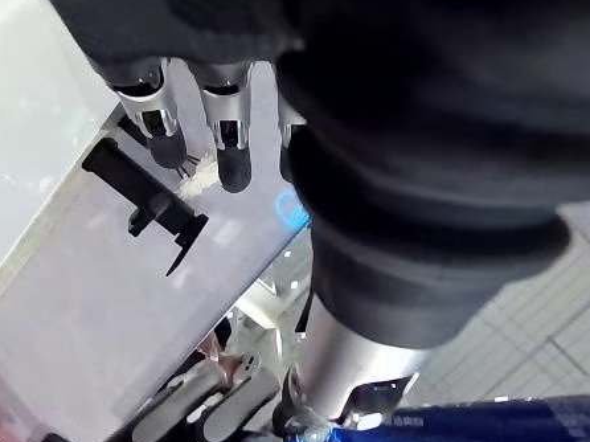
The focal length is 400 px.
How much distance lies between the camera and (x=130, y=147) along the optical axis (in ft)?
1.694

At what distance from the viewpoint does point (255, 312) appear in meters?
0.644

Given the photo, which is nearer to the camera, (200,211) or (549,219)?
(549,219)

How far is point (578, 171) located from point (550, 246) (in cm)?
1.5

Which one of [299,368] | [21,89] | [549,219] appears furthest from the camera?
[21,89]

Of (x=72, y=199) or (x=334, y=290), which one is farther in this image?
(x=72, y=199)

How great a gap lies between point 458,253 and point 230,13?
0.063m

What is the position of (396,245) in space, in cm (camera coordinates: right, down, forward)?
(1.8, 0.5, 7.0)

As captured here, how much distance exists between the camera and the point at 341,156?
7.2 cm

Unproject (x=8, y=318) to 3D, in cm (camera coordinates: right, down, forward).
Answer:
(-45.0, 15.4, 61.8)

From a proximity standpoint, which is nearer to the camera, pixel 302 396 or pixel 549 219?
pixel 549 219

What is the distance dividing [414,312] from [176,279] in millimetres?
593

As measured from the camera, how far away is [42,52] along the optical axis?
16.83 inches

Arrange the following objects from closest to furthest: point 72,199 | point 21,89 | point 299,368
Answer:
point 299,368
point 21,89
point 72,199

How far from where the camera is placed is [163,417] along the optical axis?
0.168 metres

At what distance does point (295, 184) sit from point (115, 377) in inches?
27.87

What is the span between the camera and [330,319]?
0.098m

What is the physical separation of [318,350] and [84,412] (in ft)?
2.401

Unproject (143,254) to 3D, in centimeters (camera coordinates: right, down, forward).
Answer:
(-23.4, 5.4, 61.6)

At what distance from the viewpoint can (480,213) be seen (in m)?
0.065

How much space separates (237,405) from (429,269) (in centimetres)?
12.8

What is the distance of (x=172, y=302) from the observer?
63.9cm

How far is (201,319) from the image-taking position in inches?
25.59
